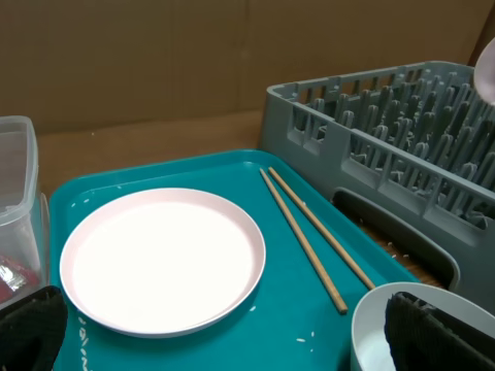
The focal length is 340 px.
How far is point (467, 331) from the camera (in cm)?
6.9
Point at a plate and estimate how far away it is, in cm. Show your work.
Position in the image: (163, 259)
Endpoints: (60, 263), (264, 263)
Span in the image = 264 − 60 = 204 px
Physical span ≈ 17.7 cm
Depth = focal length × physical span ÷ span in the image = 340 × 17.7 ÷ 204 = 29.5 cm
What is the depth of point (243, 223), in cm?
35.3
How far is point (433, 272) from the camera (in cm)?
33.7
